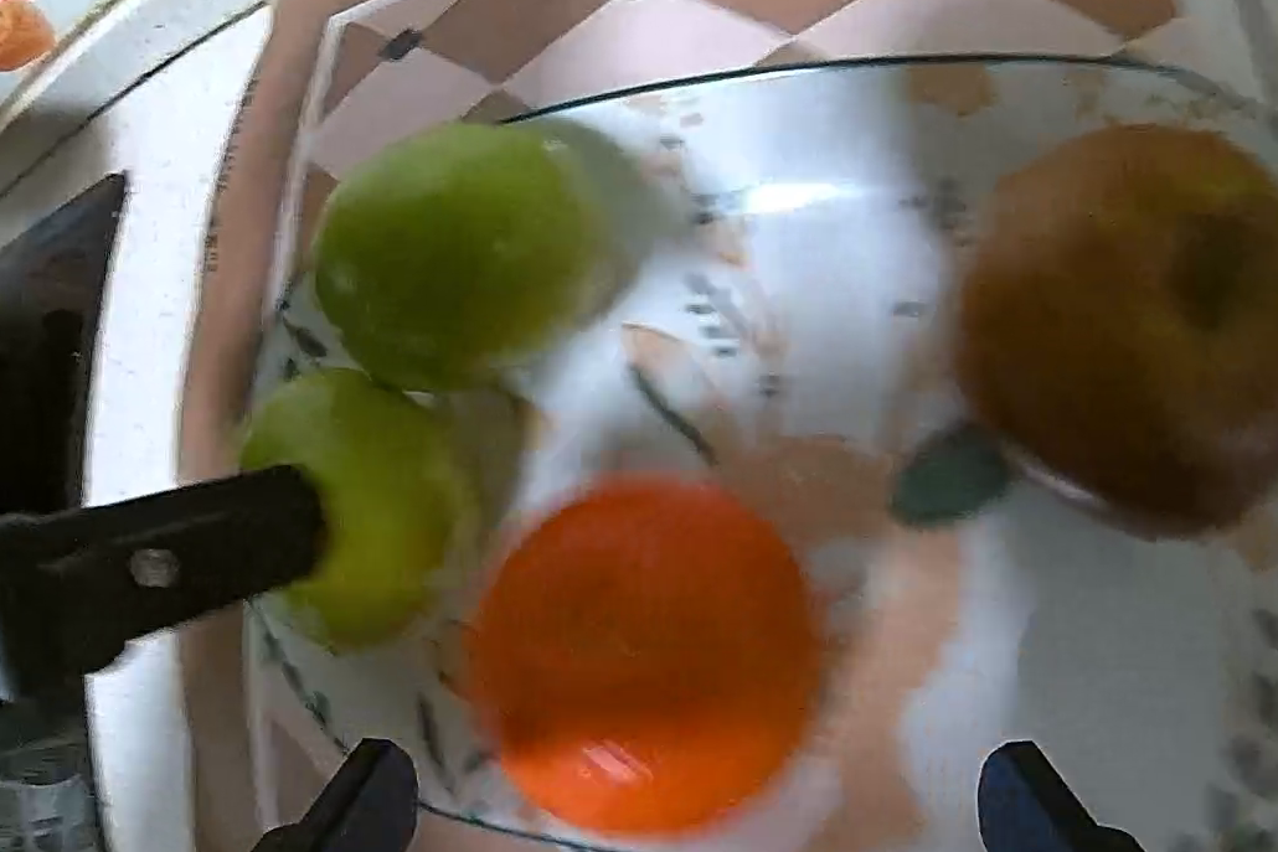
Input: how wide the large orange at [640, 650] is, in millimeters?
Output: 58
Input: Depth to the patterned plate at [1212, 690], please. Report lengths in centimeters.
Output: 12.4
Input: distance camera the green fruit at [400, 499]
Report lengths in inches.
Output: 5.7
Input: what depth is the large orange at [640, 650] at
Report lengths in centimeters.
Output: 11.1
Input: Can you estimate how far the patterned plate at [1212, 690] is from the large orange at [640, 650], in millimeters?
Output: 112
